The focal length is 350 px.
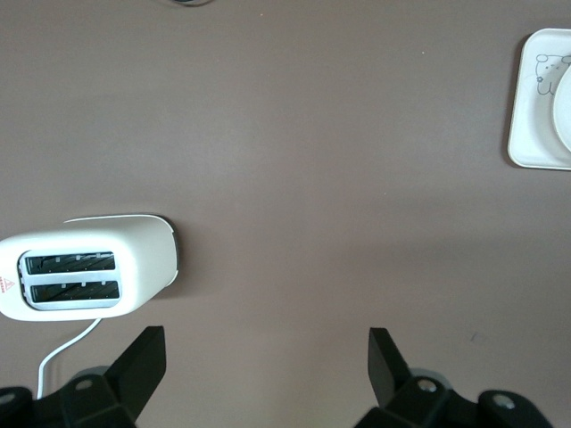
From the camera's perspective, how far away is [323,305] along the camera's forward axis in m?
0.63

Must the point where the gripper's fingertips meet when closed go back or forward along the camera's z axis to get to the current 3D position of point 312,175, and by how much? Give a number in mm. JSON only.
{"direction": "forward", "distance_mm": 440}

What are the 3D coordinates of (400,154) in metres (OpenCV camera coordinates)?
(0.193, -0.109, 0.596)

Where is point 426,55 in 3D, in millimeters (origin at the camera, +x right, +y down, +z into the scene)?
(232, -272, 575)

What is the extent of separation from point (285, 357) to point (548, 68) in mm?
674

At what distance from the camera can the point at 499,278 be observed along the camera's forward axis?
0.62m

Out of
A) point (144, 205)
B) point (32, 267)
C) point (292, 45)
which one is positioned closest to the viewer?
point (32, 267)

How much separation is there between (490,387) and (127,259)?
67.4cm

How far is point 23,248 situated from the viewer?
1.546 feet

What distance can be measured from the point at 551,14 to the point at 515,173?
0.26 m

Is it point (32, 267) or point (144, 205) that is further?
point (144, 205)

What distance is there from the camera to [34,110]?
605 millimetres

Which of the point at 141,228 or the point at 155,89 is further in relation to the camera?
the point at 155,89

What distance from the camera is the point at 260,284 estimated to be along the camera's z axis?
2.071 feet

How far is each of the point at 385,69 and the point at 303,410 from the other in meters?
0.64

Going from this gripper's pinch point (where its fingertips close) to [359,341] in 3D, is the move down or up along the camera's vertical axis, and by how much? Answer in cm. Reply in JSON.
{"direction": "down", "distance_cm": 16.8}

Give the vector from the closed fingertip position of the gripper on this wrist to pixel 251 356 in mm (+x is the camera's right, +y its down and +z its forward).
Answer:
(-59, 198, 484)

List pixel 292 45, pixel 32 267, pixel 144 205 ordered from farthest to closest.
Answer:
pixel 144 205, pixel 292 45, pixel 32 267

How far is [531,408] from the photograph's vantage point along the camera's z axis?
9.5 centimetres

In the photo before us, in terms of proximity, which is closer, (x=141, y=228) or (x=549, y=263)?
(x=141, y=228)

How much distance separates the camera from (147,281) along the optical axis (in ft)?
1.65

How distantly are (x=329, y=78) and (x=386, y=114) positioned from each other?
11.5 centimetres

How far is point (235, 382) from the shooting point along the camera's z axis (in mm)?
656

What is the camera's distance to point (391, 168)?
59.9 centimetres

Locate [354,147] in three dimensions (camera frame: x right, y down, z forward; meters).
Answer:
(0.114, -0.121, 0.597)

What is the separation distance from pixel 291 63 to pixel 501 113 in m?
0.37

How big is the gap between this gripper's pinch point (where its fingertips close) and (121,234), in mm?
386
